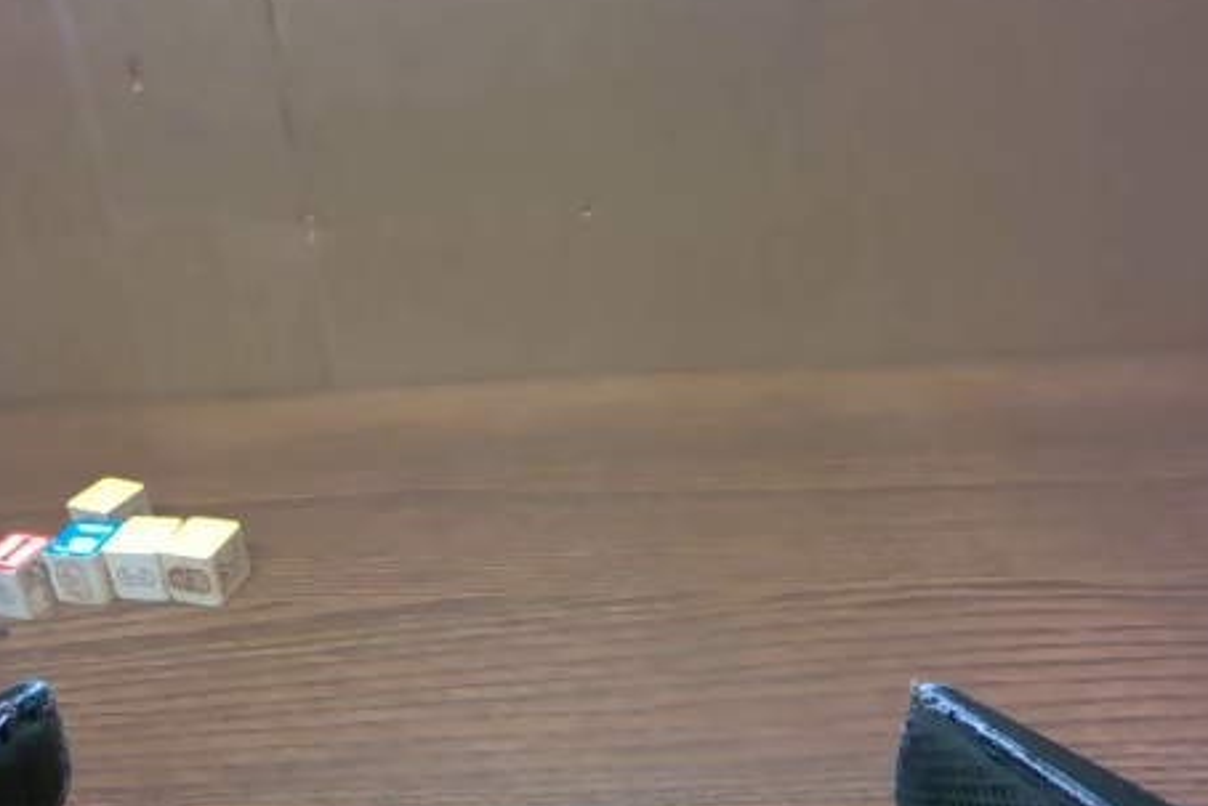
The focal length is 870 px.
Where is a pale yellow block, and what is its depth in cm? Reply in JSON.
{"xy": [203, 551], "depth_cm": 41.3}
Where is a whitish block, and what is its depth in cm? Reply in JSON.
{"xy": [9, 567], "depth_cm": 41.3}
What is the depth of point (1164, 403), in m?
0.515
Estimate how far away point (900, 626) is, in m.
0.364
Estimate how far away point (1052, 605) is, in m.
0.367
